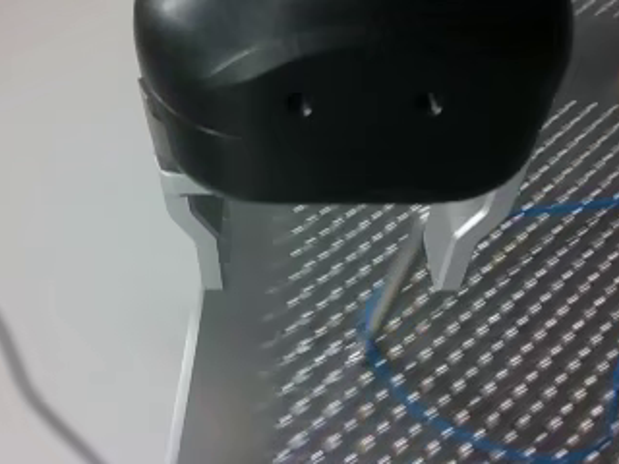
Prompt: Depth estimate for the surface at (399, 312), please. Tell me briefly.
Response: The surface at (399, 312) sits 40.8 cm from the camera.

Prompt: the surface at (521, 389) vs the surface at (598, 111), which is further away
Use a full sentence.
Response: Of the surface at (521, 389) and the surface at (598, 111), the one farther from the camera is the surface at (598, 111).

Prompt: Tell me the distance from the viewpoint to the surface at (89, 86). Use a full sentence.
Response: From where the picture was taken, the surface at (89, 86) is about 50.5 cm away.

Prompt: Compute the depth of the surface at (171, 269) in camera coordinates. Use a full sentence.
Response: Measured from the camera, the surface at (171, 269) is 40.8 cm away.

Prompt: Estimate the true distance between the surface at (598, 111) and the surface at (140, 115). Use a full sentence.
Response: In the real scene, the surface at (598, 111) and the surface at (140, 115) are separated by 40.3 cm, point to point.

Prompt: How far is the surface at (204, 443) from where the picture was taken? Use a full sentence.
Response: The image puts the surface at (204, 443) at a depth of 34.3 cm.

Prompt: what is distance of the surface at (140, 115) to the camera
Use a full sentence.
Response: Along the camera's viewing axis, the surface at (140, 115) is 48.9 cm out.

